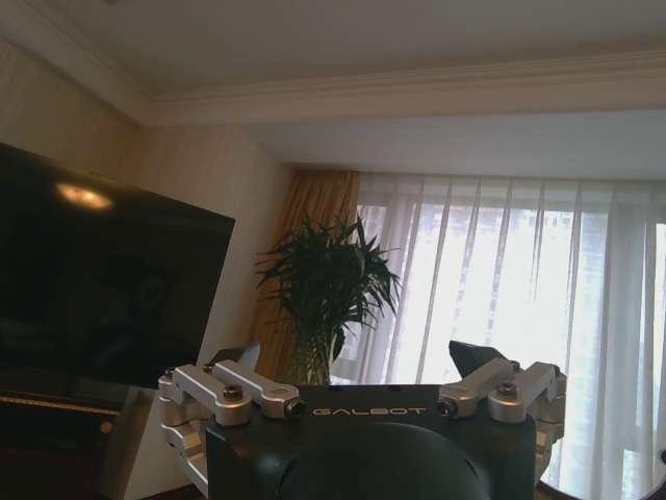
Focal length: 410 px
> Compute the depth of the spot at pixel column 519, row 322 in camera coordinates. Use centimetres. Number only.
237
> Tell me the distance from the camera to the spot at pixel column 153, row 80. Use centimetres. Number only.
258
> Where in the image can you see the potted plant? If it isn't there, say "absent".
column 329, row 288
